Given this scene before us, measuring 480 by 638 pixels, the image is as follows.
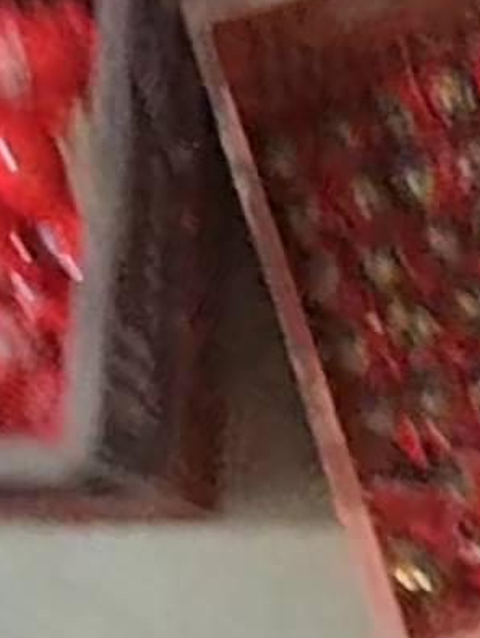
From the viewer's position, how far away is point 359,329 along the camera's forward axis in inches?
36.74

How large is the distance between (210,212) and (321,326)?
0.193 meters

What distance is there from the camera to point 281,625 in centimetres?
98.0

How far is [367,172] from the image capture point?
0.956m

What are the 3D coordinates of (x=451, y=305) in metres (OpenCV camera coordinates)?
(0.174, -0.011, 0.937)

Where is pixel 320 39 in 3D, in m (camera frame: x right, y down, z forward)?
(0.067, -0.237, 0.946)

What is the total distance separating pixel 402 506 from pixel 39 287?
0.376 m

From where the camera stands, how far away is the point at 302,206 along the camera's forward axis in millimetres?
947

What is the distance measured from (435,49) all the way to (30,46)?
0.416 meters

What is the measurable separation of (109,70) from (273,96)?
43.3 cm

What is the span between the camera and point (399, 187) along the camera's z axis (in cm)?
95.5

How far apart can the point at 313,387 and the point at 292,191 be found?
250 mm

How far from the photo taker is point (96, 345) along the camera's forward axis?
0.524 meters

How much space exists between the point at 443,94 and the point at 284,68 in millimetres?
143

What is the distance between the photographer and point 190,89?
76.6cm

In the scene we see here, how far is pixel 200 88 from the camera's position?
0.769 m

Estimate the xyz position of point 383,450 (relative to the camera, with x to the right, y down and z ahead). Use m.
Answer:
(0.114, 0.103, 0.919)

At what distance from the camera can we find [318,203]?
94.8cm
